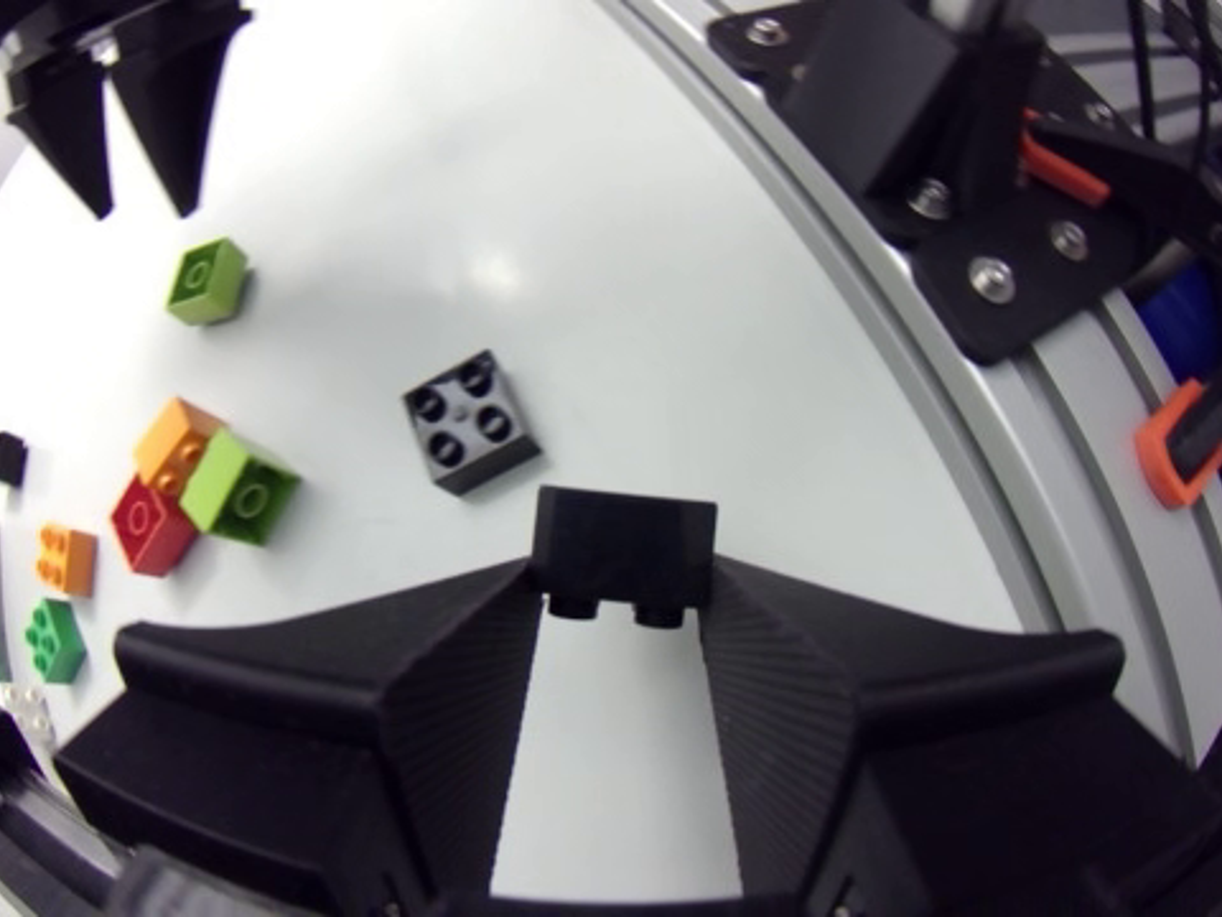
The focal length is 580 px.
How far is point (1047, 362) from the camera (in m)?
0.128
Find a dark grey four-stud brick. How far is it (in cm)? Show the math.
Pixel: (472, 419)
Opposite edges: (440, 376), (493, 475)
Apparent span = √((493 - 440)² + (475 - 376)²) = 112 px
Actual span ≈ 3.4 cm
Depth = focal length · actual span / apparent span = 580 · 3.4 / 112 = 17.6 cm
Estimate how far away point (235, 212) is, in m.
0.241
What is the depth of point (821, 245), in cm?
18.2
